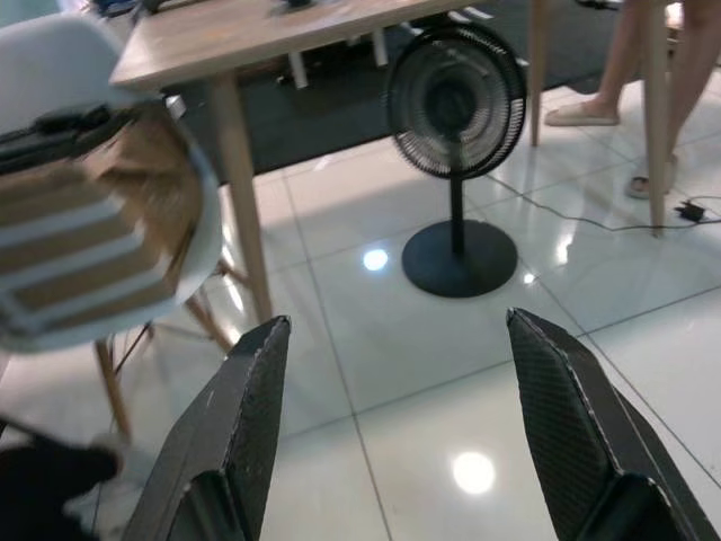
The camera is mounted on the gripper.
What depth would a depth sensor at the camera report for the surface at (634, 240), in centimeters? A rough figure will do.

122

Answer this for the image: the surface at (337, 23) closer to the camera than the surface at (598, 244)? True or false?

True

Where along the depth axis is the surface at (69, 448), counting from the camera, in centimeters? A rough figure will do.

77

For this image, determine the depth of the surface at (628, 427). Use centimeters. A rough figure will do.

7

